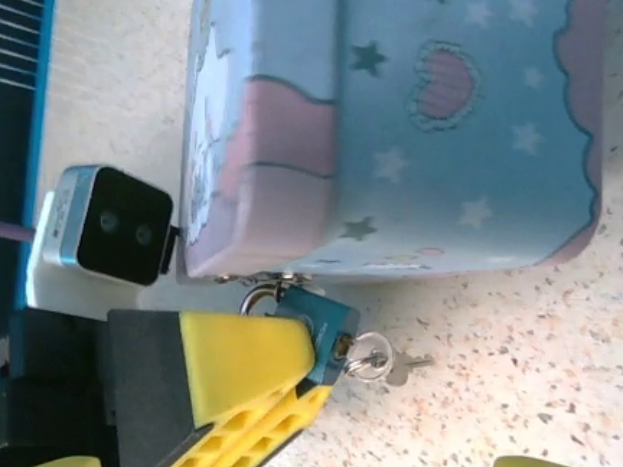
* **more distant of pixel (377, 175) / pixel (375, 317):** Pixel (375, 317).
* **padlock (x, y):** (315, 317)
